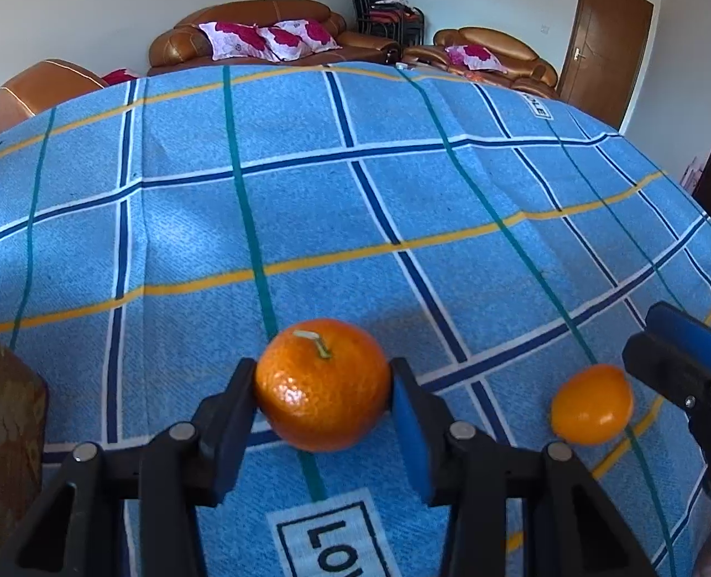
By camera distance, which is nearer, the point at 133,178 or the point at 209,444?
the point at 209,444

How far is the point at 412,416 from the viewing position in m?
0.087

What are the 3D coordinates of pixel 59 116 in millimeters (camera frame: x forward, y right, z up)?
(163, -231, 138)

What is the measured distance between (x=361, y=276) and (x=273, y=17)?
9.623 feet

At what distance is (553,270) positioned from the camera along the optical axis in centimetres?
18.8

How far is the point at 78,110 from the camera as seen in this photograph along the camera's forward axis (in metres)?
0.169

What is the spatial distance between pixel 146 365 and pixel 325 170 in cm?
15.6

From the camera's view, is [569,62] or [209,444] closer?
[209,444]

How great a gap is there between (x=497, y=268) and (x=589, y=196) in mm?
168

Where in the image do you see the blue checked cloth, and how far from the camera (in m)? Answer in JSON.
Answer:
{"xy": [333, 213], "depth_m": 0.193}

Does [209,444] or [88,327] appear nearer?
[209,444]

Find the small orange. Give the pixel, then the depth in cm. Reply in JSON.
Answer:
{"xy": [592, 404], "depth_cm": 11.1}

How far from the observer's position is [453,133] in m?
0.240

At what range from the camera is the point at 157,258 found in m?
0.157

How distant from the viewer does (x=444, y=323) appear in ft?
0.516

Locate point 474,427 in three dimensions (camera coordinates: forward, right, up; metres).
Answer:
(0.079, 0.032, -0.036)

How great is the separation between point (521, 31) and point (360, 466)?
4.204 metres

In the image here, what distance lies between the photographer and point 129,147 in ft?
0.578

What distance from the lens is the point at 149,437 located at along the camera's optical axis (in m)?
0.104
